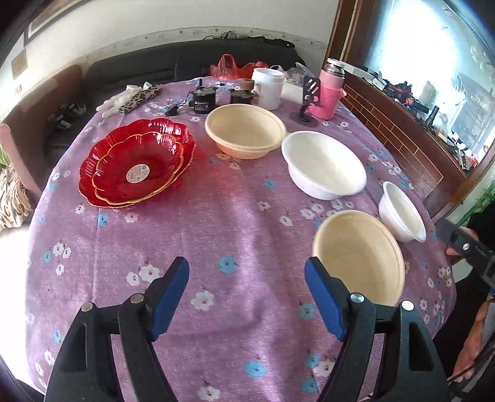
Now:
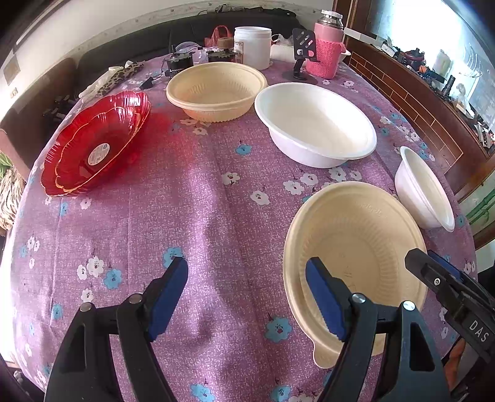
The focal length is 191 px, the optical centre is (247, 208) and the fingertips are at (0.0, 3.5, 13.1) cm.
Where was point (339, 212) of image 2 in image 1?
[340, 231]
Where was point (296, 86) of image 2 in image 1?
[308, 135]
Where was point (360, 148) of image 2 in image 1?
[355, 187]
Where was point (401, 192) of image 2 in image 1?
[383, 216]
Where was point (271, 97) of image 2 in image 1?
[291, 144]
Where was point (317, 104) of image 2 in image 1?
[323, 150]
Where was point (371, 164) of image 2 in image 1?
[360, 195]
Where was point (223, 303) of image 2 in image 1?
[271, 293]
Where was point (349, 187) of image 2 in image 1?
[348, 214]
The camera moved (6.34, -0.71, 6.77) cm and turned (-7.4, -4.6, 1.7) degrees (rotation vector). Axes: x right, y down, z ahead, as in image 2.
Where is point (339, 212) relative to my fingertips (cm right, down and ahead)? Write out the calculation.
Match in image 1: (340, 231)
Lens distortion: too large to triangulate
Depth ≈ 16.2 cm
Right of the camera ≈ 8.5 cm
Down from the camera ≈ 0.4 cm
From the fingertips = (right, down, depth) − fingertips = (8.5, 0.4, 16.2) − (0.0, 3.5, 13.1) = (8.5, -3.1, 3.1) cm
Between the fingers? no
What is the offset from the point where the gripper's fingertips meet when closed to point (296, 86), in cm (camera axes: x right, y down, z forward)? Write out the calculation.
Match in image 1: (308, 135)
Lens distortion: large, but it mostly cancels out here
Corrected for the turn = (308, 135) rotated by (7.4, 4.6, -1.7) degrees = (327, 100)
Shift in x = 327 − 296 = 31 px
Pixels from centre = 327 − 247 = 80 px
Depth = (focal length × move right − pixels from centre × move ahead) ÷ shift = (191 × 6.34 − 80 × 6.77) ÷ 31 = (1210.94 − 541.6) ÷ 31 = 669.34 ÷ 31 = 21.6 cm
Right of the camera ≈ 6.7 cm
Down from the camera ≈ -16.8 cm
From the fingertips = (right, down, depth) − fingertips = (6.7, -16.8, 21.6) − (0.0, 3.5, 13.1) = (6.7, -20.3, 8.5) cm
Between the fingers? no
